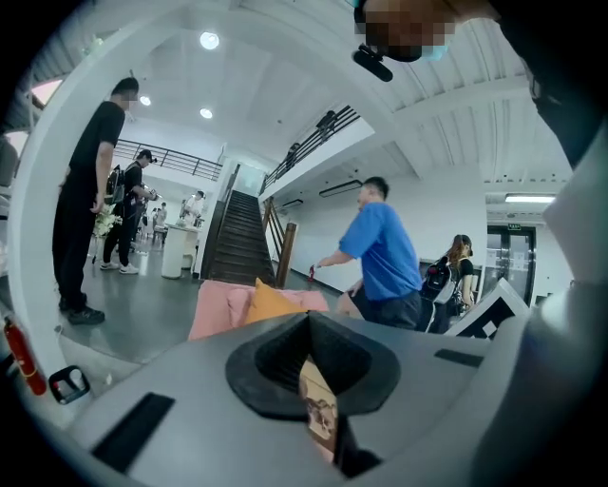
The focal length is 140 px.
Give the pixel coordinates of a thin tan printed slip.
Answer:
[318, 418]

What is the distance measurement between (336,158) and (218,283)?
2374mm

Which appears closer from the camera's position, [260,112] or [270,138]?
[260,112]

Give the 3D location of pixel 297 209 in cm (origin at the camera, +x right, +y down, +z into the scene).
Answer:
(-29.0, -123.3, 525.5)

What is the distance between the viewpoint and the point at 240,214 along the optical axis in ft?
13.92

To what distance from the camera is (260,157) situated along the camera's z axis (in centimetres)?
597.4

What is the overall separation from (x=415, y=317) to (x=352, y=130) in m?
2.34

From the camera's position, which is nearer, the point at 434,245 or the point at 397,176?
the point at 434,245

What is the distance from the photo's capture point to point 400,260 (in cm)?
66.1

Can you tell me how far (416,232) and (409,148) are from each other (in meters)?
1.30

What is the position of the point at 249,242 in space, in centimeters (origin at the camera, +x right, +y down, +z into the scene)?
(-138.9, -2.0, 341.7)

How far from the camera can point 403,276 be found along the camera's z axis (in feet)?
2.13

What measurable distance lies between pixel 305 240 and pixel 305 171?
226.2cm

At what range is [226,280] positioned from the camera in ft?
7.32

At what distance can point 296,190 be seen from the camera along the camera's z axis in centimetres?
424.6

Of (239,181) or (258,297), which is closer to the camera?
(258,297)

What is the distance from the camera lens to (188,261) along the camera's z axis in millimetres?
2060

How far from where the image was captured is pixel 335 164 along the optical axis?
228.3 centimetres
